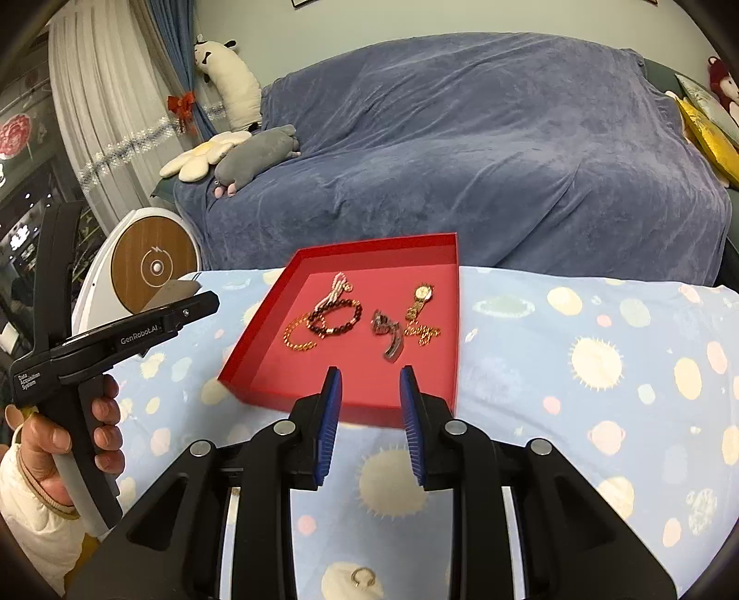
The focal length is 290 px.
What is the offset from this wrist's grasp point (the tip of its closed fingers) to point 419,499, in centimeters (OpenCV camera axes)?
(3.8, 12.2, 5.3)

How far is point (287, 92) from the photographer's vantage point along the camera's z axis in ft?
3.95

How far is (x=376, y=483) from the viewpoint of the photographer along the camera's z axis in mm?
201

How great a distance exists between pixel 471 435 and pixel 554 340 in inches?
9.60

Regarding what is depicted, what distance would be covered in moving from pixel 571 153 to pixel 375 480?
0.92 meters

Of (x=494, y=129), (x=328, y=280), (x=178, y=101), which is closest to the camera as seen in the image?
(x=328, y=280)

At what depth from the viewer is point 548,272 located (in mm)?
665

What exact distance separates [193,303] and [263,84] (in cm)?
187.1

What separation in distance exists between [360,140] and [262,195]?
460 mm

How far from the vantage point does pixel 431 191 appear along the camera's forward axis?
71.6 cm

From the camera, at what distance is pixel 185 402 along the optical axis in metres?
0.31

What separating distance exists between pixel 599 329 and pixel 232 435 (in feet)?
1.40

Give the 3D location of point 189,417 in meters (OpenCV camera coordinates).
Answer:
(-0.234, 0.152, 0.292)

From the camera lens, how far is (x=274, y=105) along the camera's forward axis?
126.0 centimetres

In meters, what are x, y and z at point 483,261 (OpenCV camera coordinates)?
(0.314, -0.104, 0.735)

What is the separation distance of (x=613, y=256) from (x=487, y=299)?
23.19 inches

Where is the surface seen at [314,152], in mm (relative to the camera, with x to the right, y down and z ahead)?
(-246, -653, 1126)

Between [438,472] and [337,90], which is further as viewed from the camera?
[337,90]

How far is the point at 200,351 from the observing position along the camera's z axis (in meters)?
0.38

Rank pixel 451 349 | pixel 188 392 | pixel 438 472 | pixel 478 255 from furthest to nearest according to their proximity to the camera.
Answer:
1. pixel 478 255
2. pixel 188 392
3. pixel 451 349
4. pixel 438 472

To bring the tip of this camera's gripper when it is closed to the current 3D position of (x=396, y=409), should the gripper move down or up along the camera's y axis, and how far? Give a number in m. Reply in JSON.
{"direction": "down", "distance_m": 0.045}

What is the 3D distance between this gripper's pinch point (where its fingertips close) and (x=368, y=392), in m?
0.15

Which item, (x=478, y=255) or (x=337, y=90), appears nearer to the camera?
(x=478, y=255)

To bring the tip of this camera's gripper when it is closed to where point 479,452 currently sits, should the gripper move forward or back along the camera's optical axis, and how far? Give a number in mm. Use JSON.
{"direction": "back", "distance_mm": 64}

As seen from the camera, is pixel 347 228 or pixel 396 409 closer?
pixel 396 409

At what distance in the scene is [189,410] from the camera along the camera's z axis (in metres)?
0.30

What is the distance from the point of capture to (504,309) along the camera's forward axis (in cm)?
29.9
